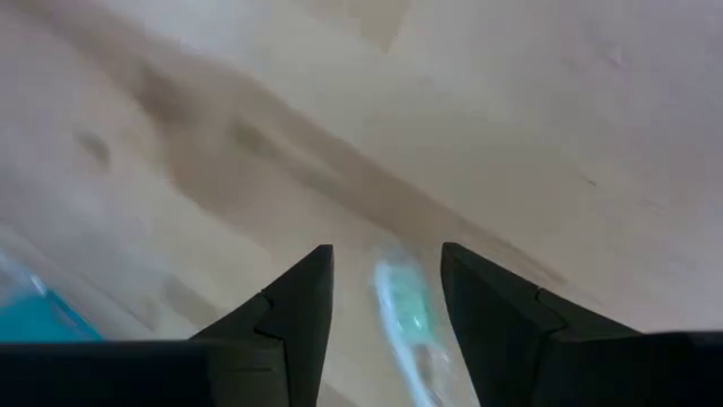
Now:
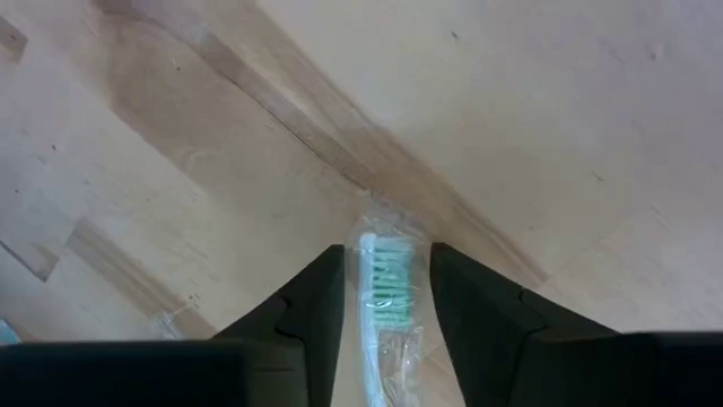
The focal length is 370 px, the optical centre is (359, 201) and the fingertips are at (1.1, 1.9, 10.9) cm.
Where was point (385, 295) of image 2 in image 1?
[408, 316]
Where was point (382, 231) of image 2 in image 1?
[394, 257]
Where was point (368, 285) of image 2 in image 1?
[390, 309]
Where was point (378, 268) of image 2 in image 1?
[396, 293]
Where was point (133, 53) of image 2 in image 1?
[180, 139]
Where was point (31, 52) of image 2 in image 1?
[113, 158]
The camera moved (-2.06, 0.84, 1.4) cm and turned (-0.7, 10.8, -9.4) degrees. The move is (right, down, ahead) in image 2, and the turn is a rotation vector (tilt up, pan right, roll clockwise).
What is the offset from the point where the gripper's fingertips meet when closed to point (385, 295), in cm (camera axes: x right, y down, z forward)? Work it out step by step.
Same point in image 1: (408, 316)
Lens distortion: small
Corrected for the turn = (408, 316) rotated by (0.7, -10.8, 9.4) degrees = (319, 312)
Shift in x = 319 - 385 = -66 px
Pixels from centre = 319 - 359 = -40 px
Depth = (focal length · move right - pixels from centre · move ahead) / shift = (370 · (-2.06) - (-40) · 1.4) / (-66) = (-762.2 - (-56)) / (-66) = -706.2 / (-66) = 10.7 cm
Right of the camera = (x - centre x) · depth / focal length = (385 - 359) · 10.7 / 370 = 0.8 cm
Down from the camera = (y - centre y) · depth / focal length = (295 - 201) · 10.7 / 370 = 2.7 cm
From the fingertips = (right, down, depth) - fingertips = (0.8, 2.7, 10.7) - (1.1, 1.9, 10.9) = (-0.3, 0.8, -0.2) cm
Is that point where the fingertips would close? yes
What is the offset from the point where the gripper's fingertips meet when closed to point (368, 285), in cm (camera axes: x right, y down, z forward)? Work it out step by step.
Same point in image 1: (390, 309)
Lens distortion: small
Corrected for the turn = (390, 309) rotated by (0.7, -10.8, 9.4) degrees = (303, 303)
Shift in x = 303 - 368 = -65 px
Pixels from centre = 303 - 359 = -56 px
Depth = (focal length · move right - pixels from centre · move ahead) / shift = (370 · (-2.06) - (-56) · 1.4) / (-65) = (-762.2 - (-78.4)) / (-65) = -683.8 / (-65) = 10.5 cm
Right of the camera = (x - centre x) · depth / focal length = (368 - 359) · 10.5 / 370 = 0.3 cm
Down from the camera = (y - centre y) · depth / focal length = (285 - 201) · 10.5 / 370 = 2.4 cm
From the fingertips = (right, down, depth) - fingertips = (0.3, 2.4, 10.5) - (1.1, 1.9, 10.9) = (-0.8, 0.5, -0.4) cm
Is that point where the fingertips would close? yes
